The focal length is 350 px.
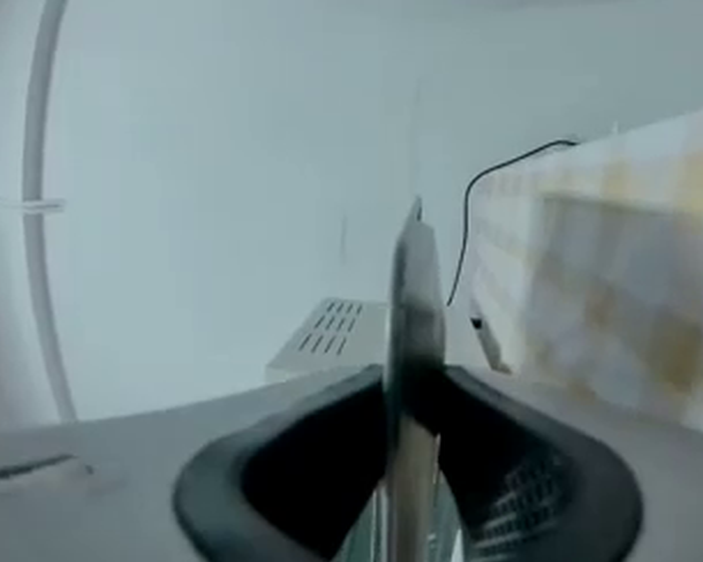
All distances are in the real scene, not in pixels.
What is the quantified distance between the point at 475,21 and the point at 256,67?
55.1cm

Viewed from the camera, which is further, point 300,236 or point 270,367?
point 300,236

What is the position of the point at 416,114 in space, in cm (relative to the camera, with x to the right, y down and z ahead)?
(14.0, -37.7, 71.4)

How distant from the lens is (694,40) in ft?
1.576

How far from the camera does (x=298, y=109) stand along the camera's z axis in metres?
0.767

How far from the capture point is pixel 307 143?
78.7 cm

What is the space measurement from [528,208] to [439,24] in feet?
1.966

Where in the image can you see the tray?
(411,289)

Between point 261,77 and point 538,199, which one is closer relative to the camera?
point 538,199

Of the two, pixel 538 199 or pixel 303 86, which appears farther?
pixel 303 86

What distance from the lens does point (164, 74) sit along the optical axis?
0.814 m

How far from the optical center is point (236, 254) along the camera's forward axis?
0.908 m

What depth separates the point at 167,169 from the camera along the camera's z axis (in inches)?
34.89

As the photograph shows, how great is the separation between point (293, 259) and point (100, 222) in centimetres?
65.4

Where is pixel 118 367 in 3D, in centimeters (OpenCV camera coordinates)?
(-78.7, 31.6, 113.0)

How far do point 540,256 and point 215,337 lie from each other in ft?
3.005

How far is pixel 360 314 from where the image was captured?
555 millimetres

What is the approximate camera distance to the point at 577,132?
64.3cm
